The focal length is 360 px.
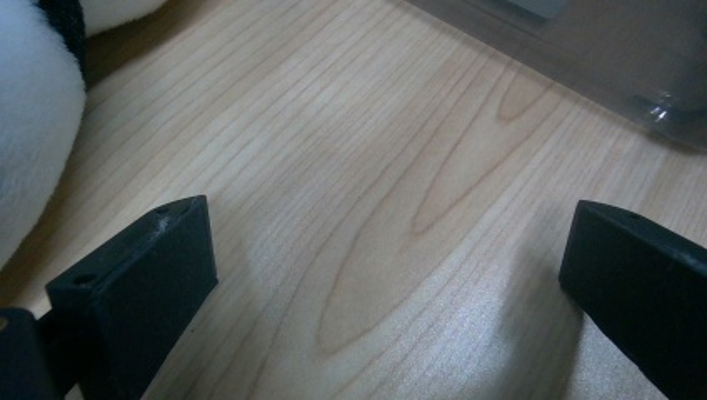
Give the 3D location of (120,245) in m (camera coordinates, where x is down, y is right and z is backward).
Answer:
(0.008, -0.040, -0.062)

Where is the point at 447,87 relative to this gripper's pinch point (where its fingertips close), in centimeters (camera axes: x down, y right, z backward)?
(-4.6, 2.3, -1.0)

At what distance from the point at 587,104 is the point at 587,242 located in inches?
2.59

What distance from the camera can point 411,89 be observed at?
0.403 ft

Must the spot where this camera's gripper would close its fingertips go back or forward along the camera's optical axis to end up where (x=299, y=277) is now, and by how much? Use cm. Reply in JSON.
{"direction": "back", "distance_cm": 1.8}

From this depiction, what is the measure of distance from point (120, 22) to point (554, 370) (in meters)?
0.165

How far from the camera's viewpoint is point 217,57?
12.9cm

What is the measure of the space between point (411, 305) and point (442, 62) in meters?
0.086

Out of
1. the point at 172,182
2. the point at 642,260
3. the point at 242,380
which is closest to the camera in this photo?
the point at 642,260

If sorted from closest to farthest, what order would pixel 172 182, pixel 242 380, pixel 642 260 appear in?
pixel 642 260
pixel 242 380
pixel 172 182

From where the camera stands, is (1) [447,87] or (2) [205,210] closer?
(2) [205,210]

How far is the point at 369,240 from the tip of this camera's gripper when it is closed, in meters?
0.015

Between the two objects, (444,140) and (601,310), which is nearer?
(601,310)

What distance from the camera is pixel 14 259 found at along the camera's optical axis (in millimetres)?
98

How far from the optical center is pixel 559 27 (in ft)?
0.443

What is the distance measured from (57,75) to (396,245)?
0.089 meters

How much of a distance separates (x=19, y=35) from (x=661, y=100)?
17.5 centimetres

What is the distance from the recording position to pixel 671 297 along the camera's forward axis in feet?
0.197

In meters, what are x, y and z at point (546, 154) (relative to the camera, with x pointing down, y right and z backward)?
(-0.014, 0.060, -0.112)

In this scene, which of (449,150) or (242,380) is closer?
(242,380)

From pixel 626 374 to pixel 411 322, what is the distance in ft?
0.171

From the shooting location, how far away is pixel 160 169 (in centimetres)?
10.9

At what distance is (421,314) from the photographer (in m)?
0.092

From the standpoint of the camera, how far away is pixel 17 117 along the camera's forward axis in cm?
7.2

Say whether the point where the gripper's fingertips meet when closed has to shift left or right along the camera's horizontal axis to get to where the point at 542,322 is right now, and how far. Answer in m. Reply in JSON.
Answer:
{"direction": "right", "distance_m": 0.038}

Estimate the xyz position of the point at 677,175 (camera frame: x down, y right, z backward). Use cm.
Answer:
(-0.7, 9.8, -10.9)

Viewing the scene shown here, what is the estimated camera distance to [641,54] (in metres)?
0.128
